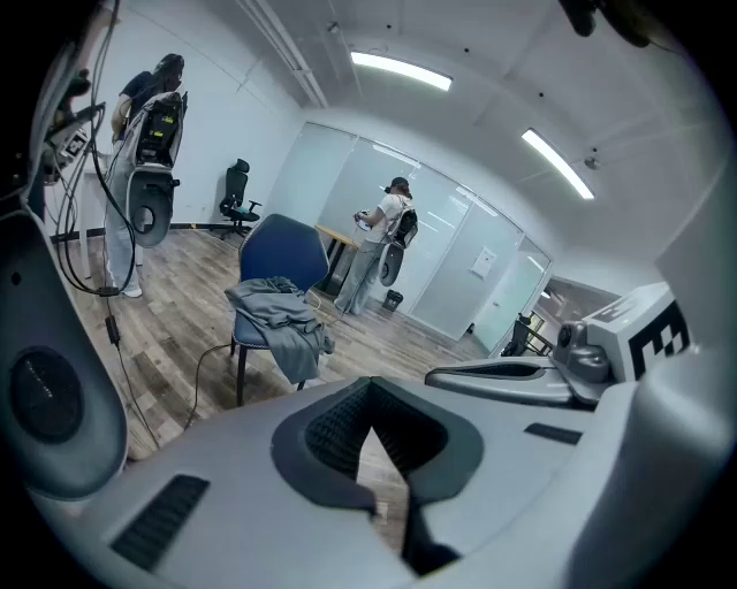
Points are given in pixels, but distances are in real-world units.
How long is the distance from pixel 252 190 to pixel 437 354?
382.0cm

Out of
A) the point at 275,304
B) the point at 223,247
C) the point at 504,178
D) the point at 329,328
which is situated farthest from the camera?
the point at 504,178

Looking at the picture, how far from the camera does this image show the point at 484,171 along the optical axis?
6.956 feet

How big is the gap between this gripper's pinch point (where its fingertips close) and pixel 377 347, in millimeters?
1607

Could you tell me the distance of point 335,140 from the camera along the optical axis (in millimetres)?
2281

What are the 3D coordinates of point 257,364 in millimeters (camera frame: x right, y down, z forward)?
(-637, 401, 863)

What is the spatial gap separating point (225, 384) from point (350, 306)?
1.46m

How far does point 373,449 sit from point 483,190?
3419mm

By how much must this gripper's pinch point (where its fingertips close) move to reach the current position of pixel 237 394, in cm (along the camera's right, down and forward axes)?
(-55.8, 36.8, 46.3)

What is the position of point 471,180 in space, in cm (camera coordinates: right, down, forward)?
(163.1, -181.2, 220.1)

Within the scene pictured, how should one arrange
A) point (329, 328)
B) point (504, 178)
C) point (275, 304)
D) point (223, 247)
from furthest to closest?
point (504, 178) → point (223, 247) → point (329, 328) → point (275, 304)

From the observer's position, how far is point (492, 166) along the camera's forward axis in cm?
206.1

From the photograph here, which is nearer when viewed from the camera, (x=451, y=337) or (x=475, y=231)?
(x=475, y=231)

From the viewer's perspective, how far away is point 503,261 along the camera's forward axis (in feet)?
8.13

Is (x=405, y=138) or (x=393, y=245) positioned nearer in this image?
(x=393, y=245)

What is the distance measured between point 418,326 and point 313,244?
2.29m

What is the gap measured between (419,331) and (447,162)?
269.1cm

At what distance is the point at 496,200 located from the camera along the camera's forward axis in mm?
2221

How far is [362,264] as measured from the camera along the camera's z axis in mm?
1798

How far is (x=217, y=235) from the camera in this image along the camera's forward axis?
2002mm

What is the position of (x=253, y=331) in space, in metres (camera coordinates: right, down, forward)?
(-0.417, 0.137, 0.562)

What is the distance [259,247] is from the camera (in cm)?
70.8

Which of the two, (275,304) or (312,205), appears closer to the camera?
(275,304)

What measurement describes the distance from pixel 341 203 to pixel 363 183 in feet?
1.52

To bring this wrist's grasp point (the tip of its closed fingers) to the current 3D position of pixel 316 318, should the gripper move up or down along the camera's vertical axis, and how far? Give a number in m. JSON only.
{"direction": "down", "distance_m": 0.053}

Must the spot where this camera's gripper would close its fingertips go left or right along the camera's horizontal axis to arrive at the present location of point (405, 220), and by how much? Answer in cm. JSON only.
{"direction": "right", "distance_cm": 35.6}

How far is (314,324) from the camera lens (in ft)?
2.38
